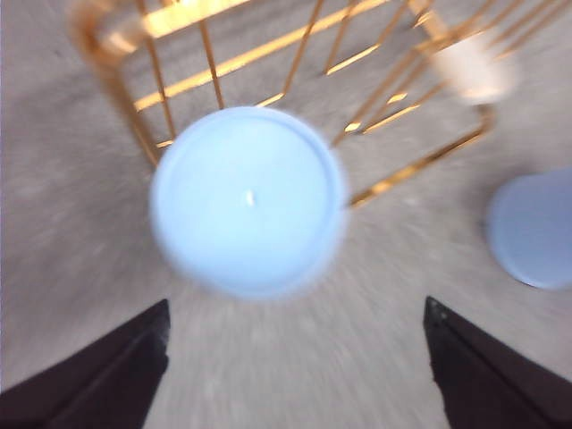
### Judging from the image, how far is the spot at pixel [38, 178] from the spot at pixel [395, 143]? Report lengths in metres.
Roughly 0.239 metres in a straight line.

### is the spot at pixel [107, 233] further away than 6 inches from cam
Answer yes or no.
Yes

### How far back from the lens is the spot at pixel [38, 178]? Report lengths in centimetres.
Roughly 25.6 centimetres from the viewpoint.

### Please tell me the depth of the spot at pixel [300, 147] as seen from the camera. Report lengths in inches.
I'd estimate 5.0 inches.

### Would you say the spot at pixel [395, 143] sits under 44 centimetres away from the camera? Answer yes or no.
Yes

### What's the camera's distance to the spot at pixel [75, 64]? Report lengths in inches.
Looks like 10.7 inches.

